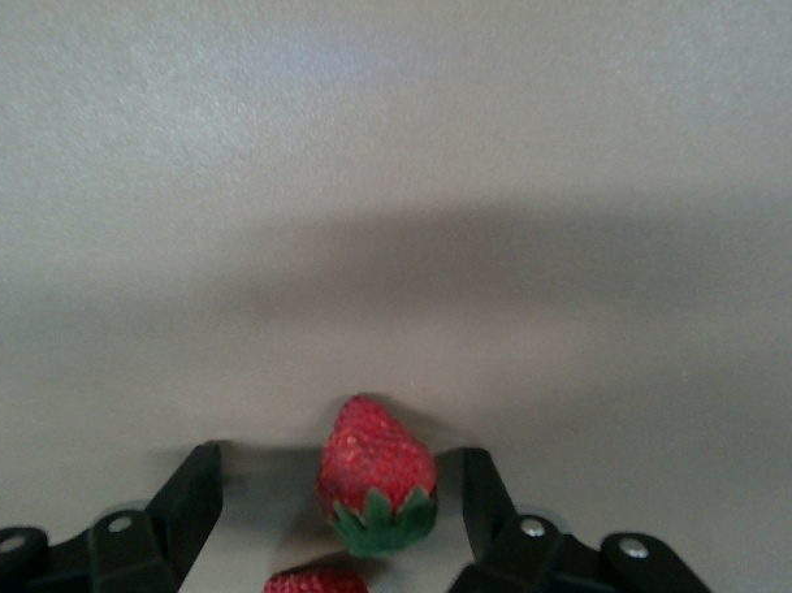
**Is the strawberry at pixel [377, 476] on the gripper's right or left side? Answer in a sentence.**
Measured against the claw, the strawberry at pixel [377, 476] lies right.

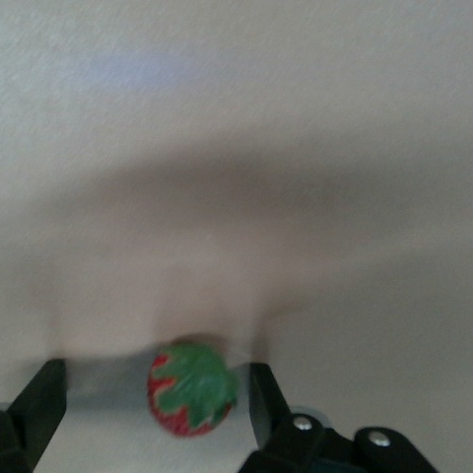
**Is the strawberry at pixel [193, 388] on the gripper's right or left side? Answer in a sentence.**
Measured against the claw, the strawberry at pixel [193, 388] lies right.

